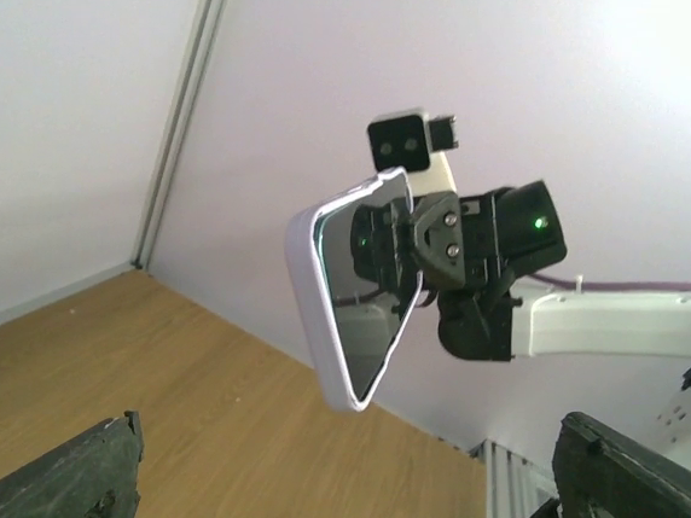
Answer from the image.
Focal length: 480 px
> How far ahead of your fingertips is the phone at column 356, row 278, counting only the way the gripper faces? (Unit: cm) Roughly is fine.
Around 10 centimetres
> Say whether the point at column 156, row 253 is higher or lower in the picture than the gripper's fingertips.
Higher
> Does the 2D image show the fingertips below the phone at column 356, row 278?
Yes
